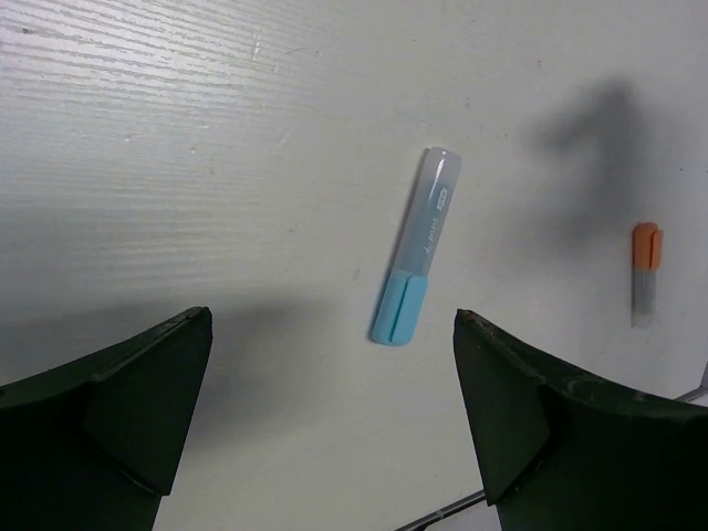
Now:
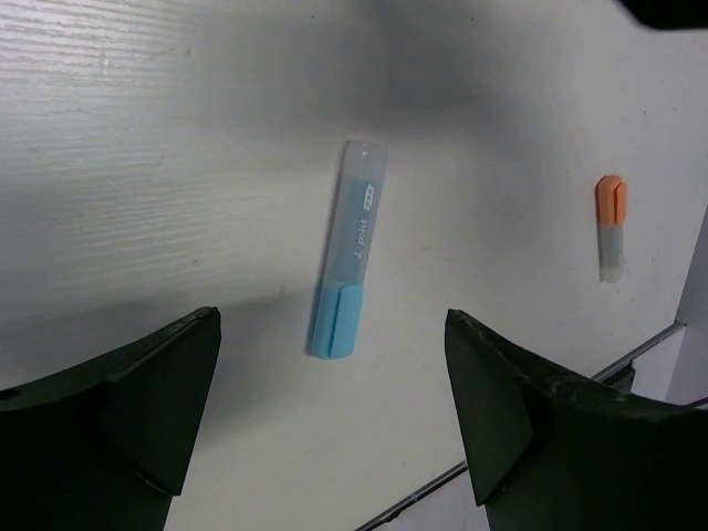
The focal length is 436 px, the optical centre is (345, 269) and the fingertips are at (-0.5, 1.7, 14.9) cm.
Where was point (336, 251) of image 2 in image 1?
[407, 244]
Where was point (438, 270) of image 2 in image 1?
[488, 282]
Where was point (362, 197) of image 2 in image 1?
[436, 198]
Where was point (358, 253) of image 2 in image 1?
[427, 248]
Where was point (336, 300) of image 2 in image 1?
[403, 288]
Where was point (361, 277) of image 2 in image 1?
[426, 269]
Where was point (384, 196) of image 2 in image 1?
[454, 200]
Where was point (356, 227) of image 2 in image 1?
[428, 224]
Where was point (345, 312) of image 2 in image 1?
[409, 301]
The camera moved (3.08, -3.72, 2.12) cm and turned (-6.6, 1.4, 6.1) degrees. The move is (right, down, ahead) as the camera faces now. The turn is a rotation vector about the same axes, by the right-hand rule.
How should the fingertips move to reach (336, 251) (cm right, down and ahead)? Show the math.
In image 1: (407, 244)
Lens distortion: small
With the camera's turn undone = (407, 244) rotated by (6.6, -1.4, -6.1) degrees = (391, 187)
Parallax in y = 187 - 251 = -64 px
Pixels from centre = 187 - 269 = -82 px
Depth = (focal length · move down - pixels from centre · move ahead) / parallax = (436 · (-3.72) - (-82) · 2.12) / (-64) = (-1621.92 - (-173.84)) / (-64) = -1448.08 / (-64) = 22.6 cm
Right of the camera = (x - centre x) · depth / focal length = (336 - 345) · 22.6 / 436 = -0.5 cm
Down from the camera = (y - centre y) · depth / focal length = (251 - 269) · 22.6 / 436 = -0.9 cm
Offset = (right, down, depth) - fingertips = (-0.5, -0.9, 22.6) - (-0.5, 1.7, 14.9) = (0.0, -2.6, 7.7) cm
If I closed now, would that point be between the fingertips? no
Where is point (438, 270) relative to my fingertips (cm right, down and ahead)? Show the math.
In image 1: (488, 282)
Lens distortion: small
With the camera's turn undone = (488, 282) rotated by (6.6, -1.4, -6.1) degrees = (475, 217)
Parallax in y = 217 - 270 = -53 px
Pixels from centre = 217 - 269 = -52 px
Depth = (focal length · move down - pixels from centre · move ahead) / parallax = (436 · (-3.72) - (-52) · 2.12) / (-53) = (-1621.92 - (-110.24)) / (-53) = -1511.68 / (-53) = 28.5 cm
Right of the camera = (x - centre x) · depth / focal length = (438 - 345) · 28.5 / 436 = 6.1 cm
Down from the camera = (y - centre y) · depth / focal length = (270 - 269) · 28.5 / 436 = 0.1 cm
Offset = (right, down, depth) - fingertips = (6.1, 0.1, 28.5) - (-0.5, 1.7, 14.9) = (6.6, -1.6, 13.6) cm
If I closed now, would that point be between the fingertips? no
